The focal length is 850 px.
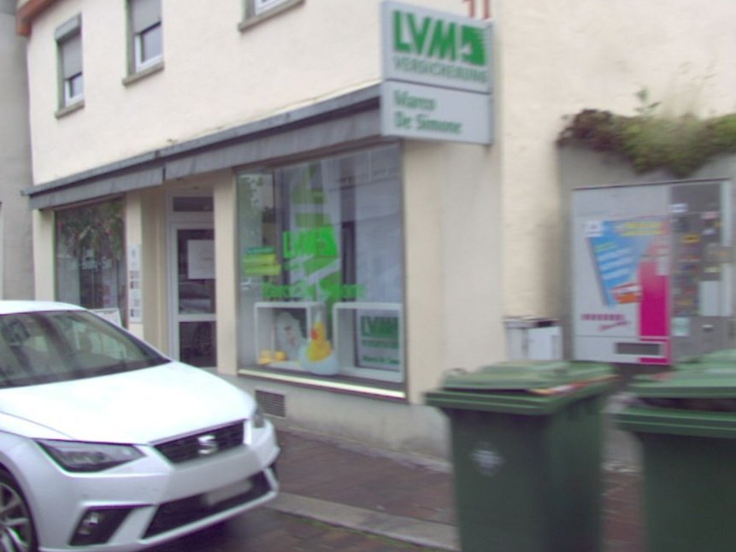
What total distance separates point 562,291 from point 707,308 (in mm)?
1081

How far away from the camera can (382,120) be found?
6.81 meters

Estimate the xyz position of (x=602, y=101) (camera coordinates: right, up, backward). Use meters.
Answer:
(1.80, 1.31, -6.69)

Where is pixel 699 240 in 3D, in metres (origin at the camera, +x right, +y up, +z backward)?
(2.17, 0.23, -5.69)

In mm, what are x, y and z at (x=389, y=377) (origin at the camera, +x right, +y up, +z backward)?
(183, -869, -7493)

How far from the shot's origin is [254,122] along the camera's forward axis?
8.62 meters

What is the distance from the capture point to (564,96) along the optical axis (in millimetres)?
6421

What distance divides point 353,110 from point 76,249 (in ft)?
26.2

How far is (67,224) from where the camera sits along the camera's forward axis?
13224 mm

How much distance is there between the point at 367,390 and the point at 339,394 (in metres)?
0.43

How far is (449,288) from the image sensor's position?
653 centimetres

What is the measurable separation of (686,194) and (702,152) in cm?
41

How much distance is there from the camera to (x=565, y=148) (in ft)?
21.0

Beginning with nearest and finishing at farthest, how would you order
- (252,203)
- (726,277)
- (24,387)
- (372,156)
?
1. (24,387)
2. (726,277)
3. (372,156)
4. (252,203)

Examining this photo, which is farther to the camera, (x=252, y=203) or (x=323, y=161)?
(x=252, y=203)

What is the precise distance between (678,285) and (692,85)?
2486mm

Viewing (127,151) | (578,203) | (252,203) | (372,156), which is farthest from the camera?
(127,151)

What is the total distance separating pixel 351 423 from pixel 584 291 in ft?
7.83

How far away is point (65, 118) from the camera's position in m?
12.9

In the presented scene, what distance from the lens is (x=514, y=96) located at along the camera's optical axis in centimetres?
610

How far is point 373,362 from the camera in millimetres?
8031

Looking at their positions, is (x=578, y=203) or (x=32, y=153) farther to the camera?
(x=32, y=153)

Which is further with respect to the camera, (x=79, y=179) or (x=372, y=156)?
(x=79, y=179)
